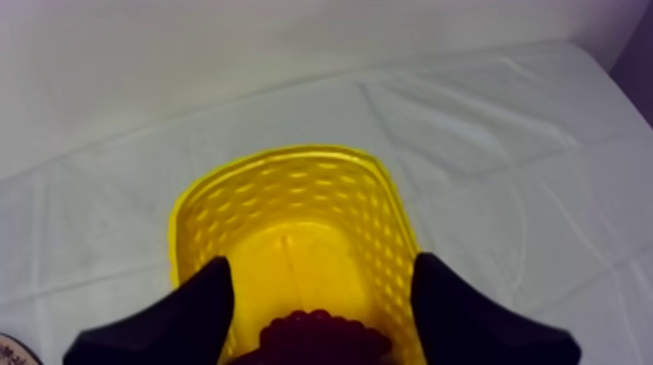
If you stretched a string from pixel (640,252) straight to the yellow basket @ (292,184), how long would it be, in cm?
Approx. 45.2 cm
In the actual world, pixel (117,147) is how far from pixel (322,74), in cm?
Approx. 29.3 cm
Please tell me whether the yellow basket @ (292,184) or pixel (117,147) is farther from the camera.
Pixel (117,147)
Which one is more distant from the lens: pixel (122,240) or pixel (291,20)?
Pixel (291,20)
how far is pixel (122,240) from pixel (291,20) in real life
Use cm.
Approx. 32.4 cm
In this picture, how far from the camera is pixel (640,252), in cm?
Approx. 37.5 cm
